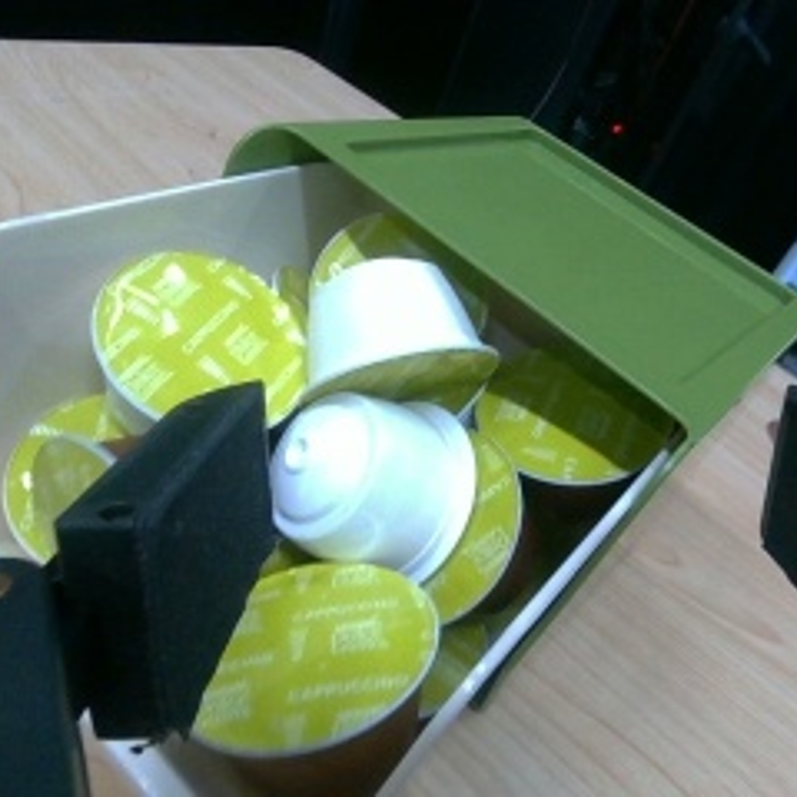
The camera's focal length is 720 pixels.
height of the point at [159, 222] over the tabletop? It's 106 millimeters up.
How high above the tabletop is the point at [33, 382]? It's 66 millimeters up.
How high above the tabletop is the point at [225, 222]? It's 103 millimeters up.
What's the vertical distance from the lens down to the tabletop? It's 206 millimeters up.
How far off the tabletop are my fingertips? I'd estimate 138 millimeters.
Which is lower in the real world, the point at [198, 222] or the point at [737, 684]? It's the point at [737, 684].
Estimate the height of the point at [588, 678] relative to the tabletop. Its height is 0 millimeters.
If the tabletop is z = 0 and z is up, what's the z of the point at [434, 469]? Its height is 90 millimeters.
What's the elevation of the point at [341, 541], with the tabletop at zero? Its height is 80 millimeters.
